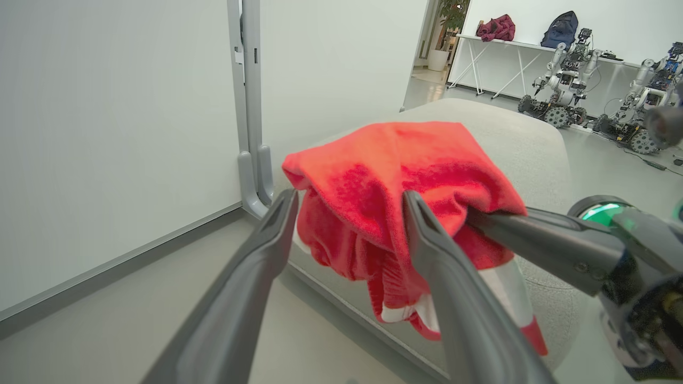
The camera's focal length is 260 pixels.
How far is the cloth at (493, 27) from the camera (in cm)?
309.9
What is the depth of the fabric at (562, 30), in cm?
305.0
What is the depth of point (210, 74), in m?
0.574
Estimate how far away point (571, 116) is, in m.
2.671
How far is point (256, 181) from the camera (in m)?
0.806
